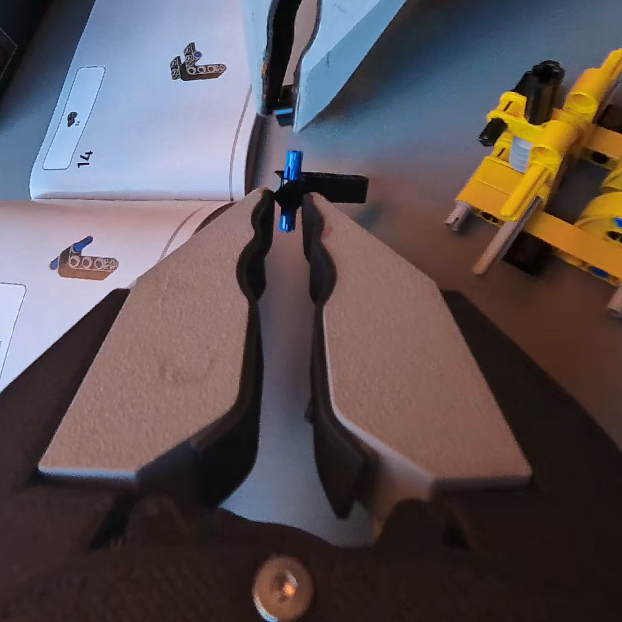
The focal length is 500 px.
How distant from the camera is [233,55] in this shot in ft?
0.634

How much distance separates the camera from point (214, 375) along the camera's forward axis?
0.079 metres

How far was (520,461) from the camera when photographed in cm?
7.1

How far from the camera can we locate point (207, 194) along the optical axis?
0.598ft

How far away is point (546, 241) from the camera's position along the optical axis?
14.2 centimetres

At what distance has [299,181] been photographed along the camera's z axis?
14.1 cm

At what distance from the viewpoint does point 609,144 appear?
0.140 metres

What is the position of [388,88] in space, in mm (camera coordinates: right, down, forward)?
(29, -84, 174)

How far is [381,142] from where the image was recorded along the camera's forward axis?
171 millimetres

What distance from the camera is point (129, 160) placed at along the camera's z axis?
193mm
